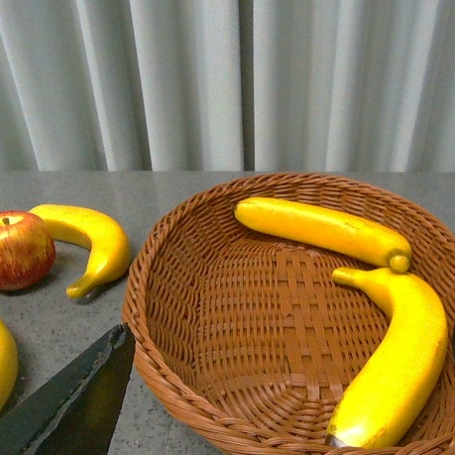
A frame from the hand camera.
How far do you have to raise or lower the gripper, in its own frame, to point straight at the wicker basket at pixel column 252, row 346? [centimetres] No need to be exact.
14 down
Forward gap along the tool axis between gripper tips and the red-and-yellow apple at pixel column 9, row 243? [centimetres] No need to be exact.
22
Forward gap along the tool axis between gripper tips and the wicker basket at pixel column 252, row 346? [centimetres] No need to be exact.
14
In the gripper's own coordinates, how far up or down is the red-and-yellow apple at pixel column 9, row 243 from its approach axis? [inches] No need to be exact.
4 down
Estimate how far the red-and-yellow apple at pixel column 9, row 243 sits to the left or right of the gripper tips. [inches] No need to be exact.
9 left
